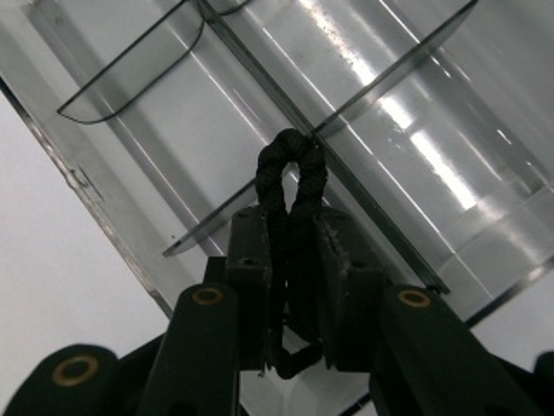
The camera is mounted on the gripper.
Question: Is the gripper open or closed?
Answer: Closed on a black cord.

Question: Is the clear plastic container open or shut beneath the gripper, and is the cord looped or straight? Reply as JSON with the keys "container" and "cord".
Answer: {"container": "open", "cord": "looped"}

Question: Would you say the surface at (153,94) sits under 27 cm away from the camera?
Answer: yes

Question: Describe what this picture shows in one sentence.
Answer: A black robot gripper holds a looped black cord above a clear plastic box with dividers, which sits on a white surface.

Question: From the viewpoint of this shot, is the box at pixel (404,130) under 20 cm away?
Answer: yes

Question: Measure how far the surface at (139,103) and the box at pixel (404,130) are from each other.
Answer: That's roughly 9.8 cm.

